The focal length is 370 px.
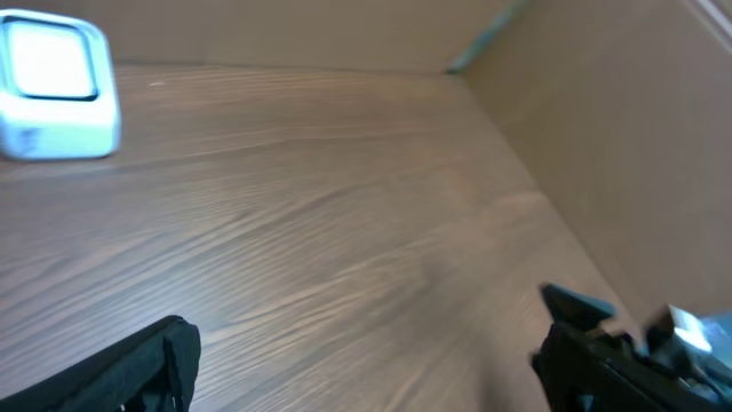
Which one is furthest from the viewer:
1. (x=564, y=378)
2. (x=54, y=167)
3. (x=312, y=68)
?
(x=312, y=68)

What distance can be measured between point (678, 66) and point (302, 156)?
773 mm

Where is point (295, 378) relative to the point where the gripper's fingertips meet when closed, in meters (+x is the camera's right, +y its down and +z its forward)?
(-0.078, 0.154, 0.311)

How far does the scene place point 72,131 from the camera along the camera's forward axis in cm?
36.7

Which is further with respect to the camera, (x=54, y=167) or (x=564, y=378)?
(x=54, y=167)

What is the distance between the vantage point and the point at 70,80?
36.5 centimetres

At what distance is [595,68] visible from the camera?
2.740 ft

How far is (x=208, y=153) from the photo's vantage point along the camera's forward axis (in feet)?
1.611

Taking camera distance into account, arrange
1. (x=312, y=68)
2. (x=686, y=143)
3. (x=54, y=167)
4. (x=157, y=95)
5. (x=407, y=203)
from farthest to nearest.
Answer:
(x=686, y=143)
(x=312, y=68)
(x=407, y=203)
(x=157, y=95)
(x=54, y=167)

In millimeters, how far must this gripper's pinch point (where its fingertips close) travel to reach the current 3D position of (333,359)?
377

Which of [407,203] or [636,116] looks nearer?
[407,203]

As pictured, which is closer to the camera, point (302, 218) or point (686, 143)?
point (302, 218)

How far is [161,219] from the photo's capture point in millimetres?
417

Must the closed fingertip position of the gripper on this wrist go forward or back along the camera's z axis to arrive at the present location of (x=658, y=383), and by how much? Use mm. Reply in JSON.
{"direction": "back", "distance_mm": 32}

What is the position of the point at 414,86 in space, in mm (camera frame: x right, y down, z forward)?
(113, -290, 890)

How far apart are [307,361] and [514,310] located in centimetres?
41.0

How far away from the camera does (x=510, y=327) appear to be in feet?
2.082

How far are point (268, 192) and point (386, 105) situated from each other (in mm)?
375

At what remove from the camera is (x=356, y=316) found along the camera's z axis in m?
0.486

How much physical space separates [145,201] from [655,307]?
1044mm

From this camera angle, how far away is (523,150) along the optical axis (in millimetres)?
988

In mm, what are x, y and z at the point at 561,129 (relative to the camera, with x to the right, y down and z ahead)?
(479, -191, 913)

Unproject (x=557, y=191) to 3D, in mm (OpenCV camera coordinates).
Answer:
(487, -40, 947)

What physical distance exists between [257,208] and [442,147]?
469 millimetres

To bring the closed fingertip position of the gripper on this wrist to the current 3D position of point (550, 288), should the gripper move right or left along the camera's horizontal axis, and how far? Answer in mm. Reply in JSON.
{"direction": "right", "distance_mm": 210}

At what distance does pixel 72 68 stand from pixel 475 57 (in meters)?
0.917

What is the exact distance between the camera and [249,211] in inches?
18.96
